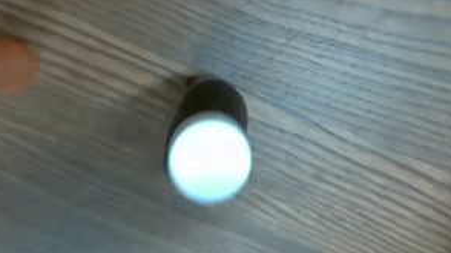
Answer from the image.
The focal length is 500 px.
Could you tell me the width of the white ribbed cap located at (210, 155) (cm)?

I'd put it at 2.9 centimetres.

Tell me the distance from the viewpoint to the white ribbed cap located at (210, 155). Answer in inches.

Somewhere near 6.8 inches.

